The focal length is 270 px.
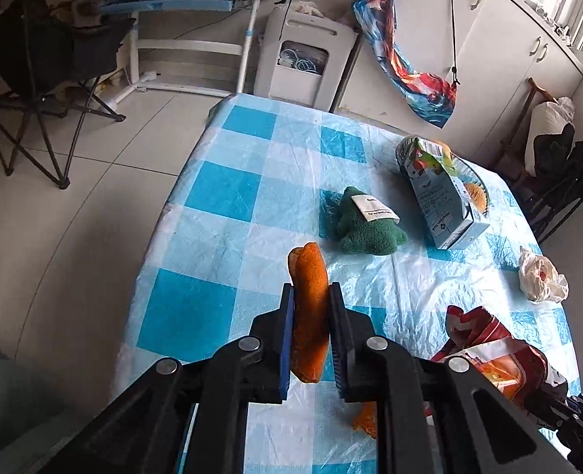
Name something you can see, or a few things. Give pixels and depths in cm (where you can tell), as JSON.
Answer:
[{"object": "folding chair", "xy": [37, 69]}, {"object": "green plush toy", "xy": [363, 224], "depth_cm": 20.2}, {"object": "checked table", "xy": [239, 183], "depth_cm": 22.7}, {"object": "orange peel", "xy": [309, 284], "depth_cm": 11.5}]

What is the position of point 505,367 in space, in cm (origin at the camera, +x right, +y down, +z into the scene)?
(12.9, 8.3, 11.3)

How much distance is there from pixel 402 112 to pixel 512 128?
0.643 metres

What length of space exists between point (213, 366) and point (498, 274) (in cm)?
30.6

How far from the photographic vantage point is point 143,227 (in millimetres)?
665

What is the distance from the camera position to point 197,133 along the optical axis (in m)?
0.938

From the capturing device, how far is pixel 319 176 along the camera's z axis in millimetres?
256

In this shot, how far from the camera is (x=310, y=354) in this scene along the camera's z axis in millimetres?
102

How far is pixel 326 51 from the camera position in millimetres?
881

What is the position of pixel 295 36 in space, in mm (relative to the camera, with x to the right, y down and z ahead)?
(2, -771, 835)

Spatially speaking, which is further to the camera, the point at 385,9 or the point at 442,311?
the point at 385,9

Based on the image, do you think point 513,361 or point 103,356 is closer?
point 513,361

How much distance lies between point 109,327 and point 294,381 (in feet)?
1.829

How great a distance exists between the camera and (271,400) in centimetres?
6.7

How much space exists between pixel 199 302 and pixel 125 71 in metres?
1.456

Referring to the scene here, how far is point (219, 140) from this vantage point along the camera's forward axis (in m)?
0.253

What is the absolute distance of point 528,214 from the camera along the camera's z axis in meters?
0.935

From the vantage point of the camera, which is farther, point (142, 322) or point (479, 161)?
point (479, 161)
